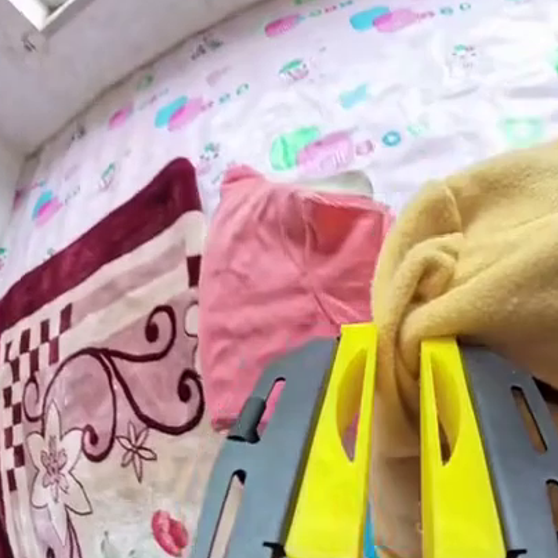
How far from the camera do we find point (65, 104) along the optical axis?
1531 mm

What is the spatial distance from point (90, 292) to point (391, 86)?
0.819 m

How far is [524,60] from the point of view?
661 millimetres

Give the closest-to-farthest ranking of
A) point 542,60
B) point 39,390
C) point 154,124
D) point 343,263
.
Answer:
1. point 343,263
2. point 542,60
3. point 39,390
4. point 154,124

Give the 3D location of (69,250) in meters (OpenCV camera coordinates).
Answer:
(-0.586, -0.090, 1.036)

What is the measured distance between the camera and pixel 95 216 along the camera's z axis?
1088mm

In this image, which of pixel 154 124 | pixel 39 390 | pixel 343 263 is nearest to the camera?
pixel 343 263

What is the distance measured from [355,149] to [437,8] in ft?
1.803

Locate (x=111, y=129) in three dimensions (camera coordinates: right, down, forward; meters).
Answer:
(-0.612, -0.530, 1.314)

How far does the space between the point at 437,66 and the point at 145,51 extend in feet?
3.818

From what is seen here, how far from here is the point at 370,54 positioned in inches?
33.96

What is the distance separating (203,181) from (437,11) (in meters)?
0.740

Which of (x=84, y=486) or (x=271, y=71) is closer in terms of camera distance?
(x=84, y=486)

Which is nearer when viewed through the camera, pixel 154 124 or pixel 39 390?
pixel 39 390

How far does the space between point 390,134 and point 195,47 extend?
975 mm

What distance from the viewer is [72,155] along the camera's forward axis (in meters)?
1.401

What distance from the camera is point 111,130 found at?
1310 millimetres

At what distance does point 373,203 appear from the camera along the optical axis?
0.475m

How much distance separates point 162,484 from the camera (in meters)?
0.599

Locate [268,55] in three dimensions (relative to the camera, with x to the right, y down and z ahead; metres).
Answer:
(-0.060, -0.641, 1.052)

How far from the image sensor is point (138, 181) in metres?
1.048

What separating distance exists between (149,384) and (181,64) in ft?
3.666

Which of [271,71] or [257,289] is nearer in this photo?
[257,289]
